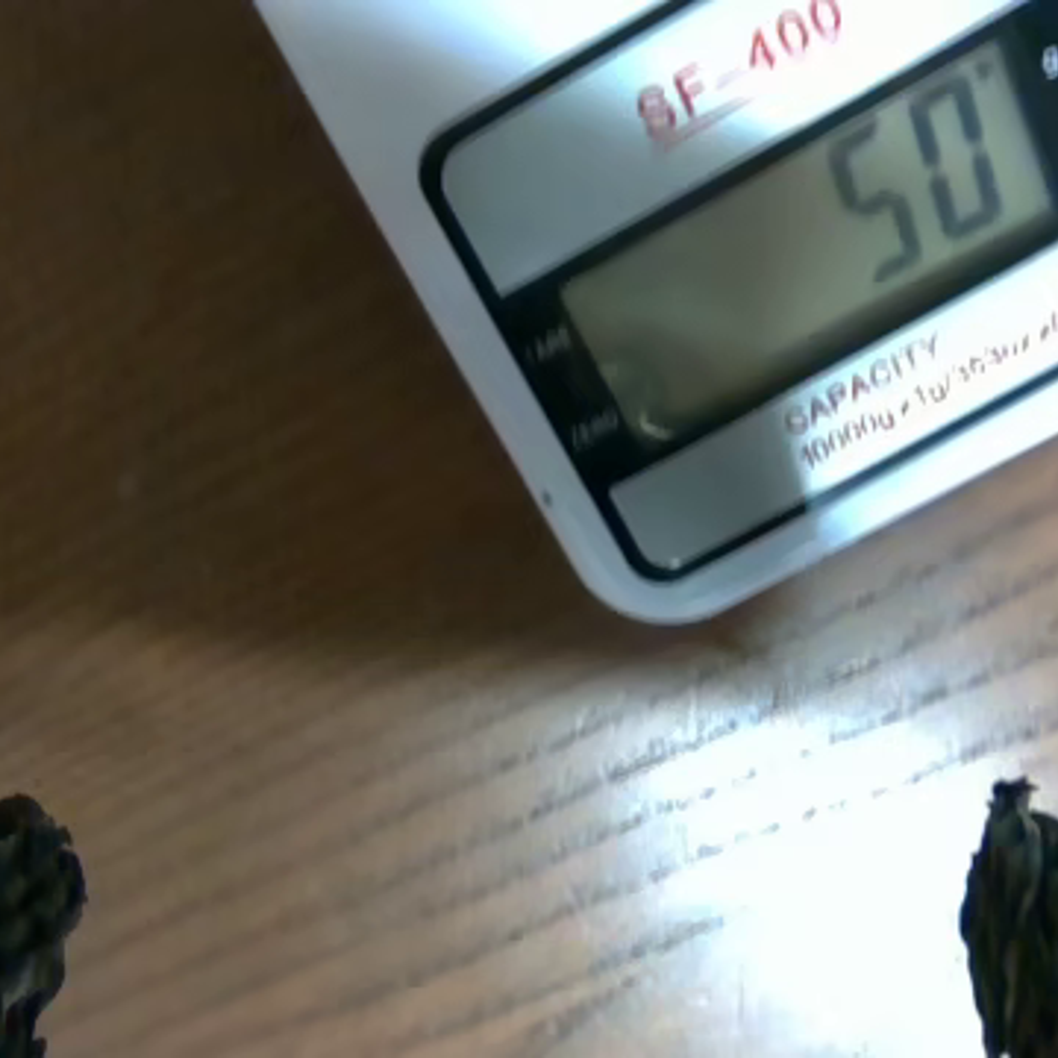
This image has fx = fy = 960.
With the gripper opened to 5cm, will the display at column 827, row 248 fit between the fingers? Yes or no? Yes
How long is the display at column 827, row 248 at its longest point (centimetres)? 5.1cm
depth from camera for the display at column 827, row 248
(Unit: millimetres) 102mm
